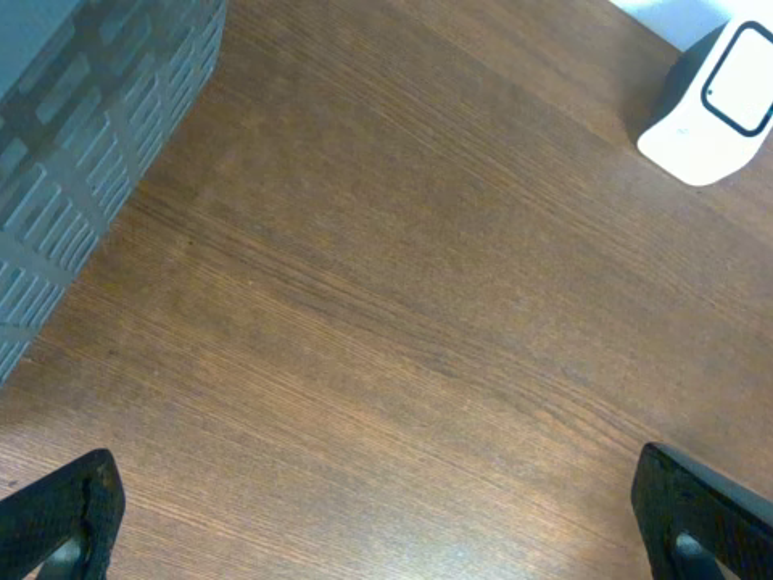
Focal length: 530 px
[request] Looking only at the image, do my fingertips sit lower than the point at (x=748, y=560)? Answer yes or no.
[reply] no
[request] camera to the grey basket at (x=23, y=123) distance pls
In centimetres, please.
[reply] 16.0 cm
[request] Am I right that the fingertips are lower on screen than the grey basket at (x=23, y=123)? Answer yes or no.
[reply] yes
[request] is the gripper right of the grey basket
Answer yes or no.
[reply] yes
